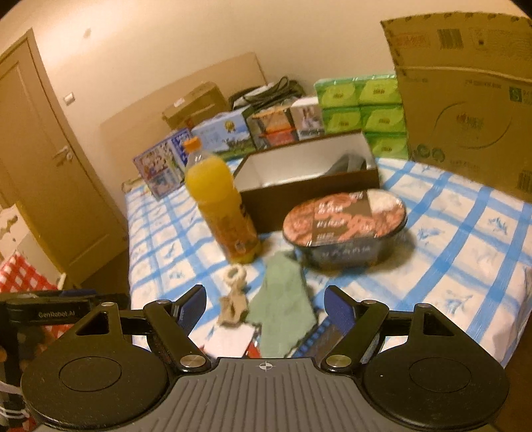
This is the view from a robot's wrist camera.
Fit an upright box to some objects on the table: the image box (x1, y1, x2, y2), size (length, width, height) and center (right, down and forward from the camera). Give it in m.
- green cloth: [246, 252, 317, 358], [0.137, 0.110, 0.066], [0.021, 0.138, 0.360] m
- oval food container: [283, 189, 407, 269], [0.206, 0.121, 0.085], [0.143, 0.031, 0.421] m
- beige toy: [217, 264, 248, 325], [0.144, 0.052, 0.039], [-0.060, 0.136, 0.440] m

